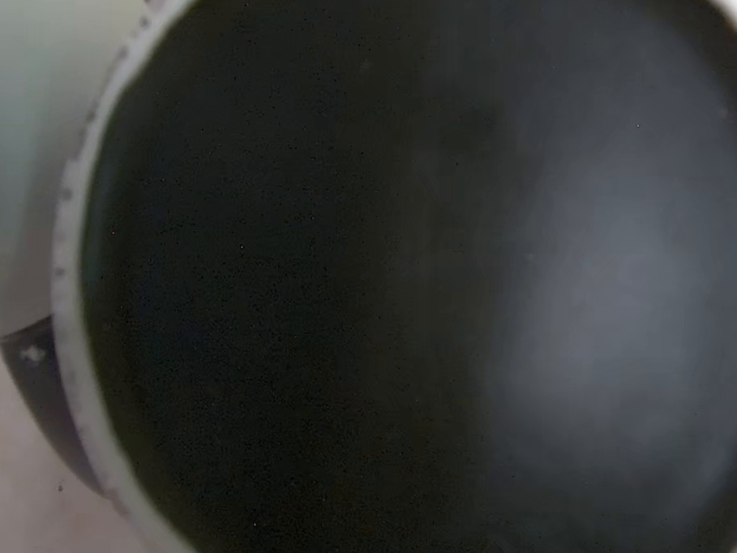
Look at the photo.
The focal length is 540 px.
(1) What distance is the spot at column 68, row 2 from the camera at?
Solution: 7.3 centimetres
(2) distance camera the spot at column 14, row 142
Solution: 7.0 centimetres
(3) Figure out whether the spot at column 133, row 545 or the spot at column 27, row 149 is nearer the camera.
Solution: the spot at column 27, row 149
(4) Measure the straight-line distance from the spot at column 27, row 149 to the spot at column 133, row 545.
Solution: 15.4 centimetres
